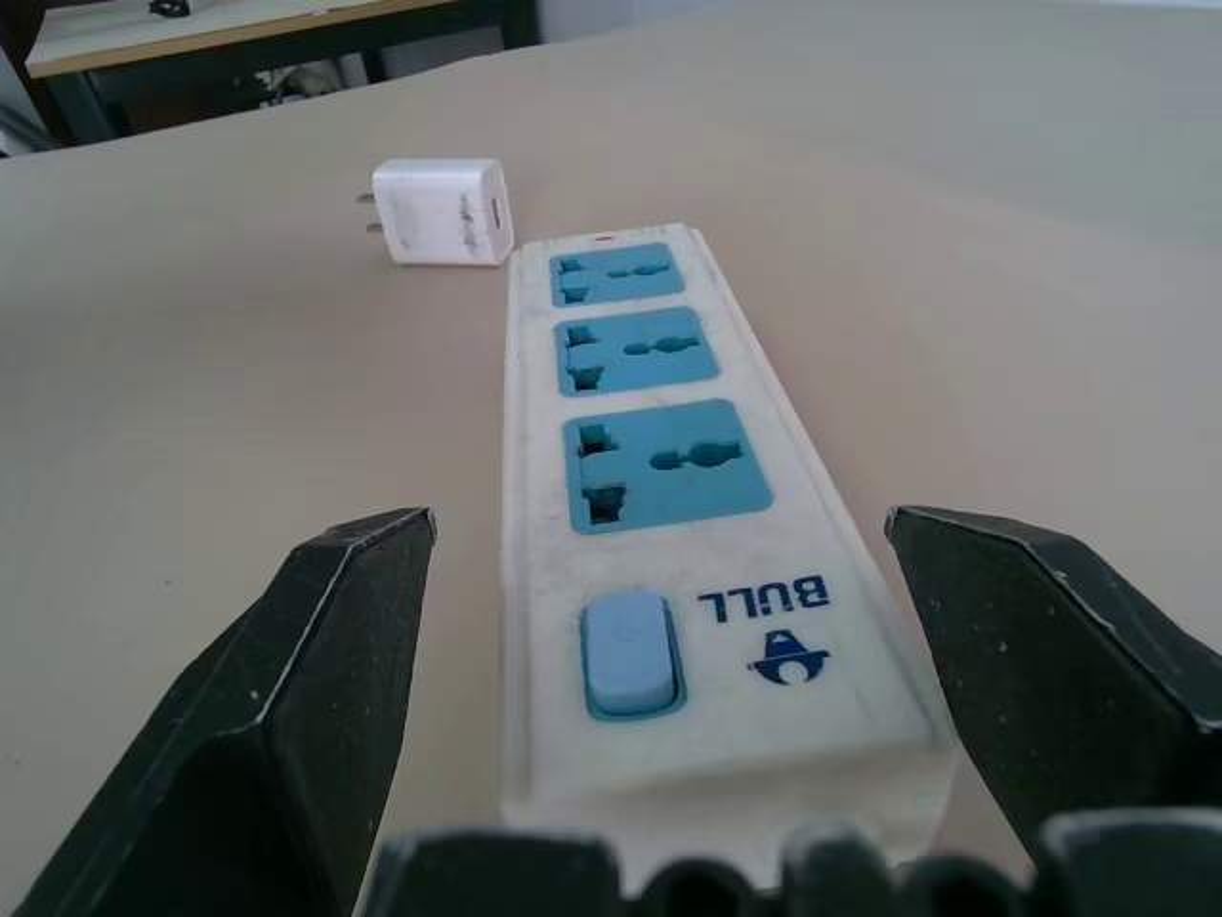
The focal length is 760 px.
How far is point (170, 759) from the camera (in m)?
0.056
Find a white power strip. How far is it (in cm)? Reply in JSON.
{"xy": [722, 686], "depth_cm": 9.2}
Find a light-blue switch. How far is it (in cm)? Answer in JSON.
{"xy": [631, 654], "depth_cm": 9.4}
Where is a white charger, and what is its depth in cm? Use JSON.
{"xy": [443, 209], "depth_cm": 26.9}
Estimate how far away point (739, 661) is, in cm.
9.5
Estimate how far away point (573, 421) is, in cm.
14.2
